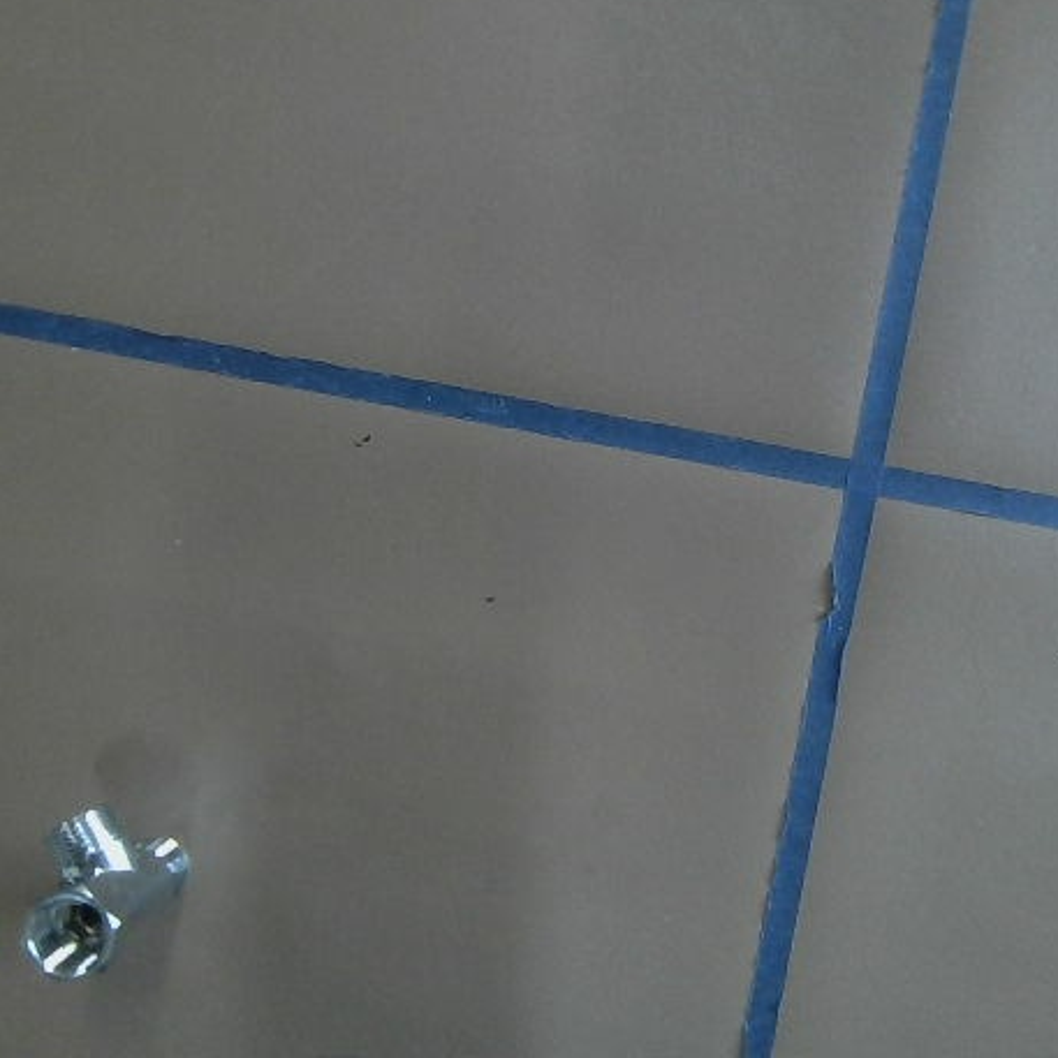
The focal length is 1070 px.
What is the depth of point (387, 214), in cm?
34.4
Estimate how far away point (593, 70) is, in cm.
34.4
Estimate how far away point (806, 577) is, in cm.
34.0
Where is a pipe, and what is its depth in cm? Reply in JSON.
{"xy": [103, 890], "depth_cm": 29.5}
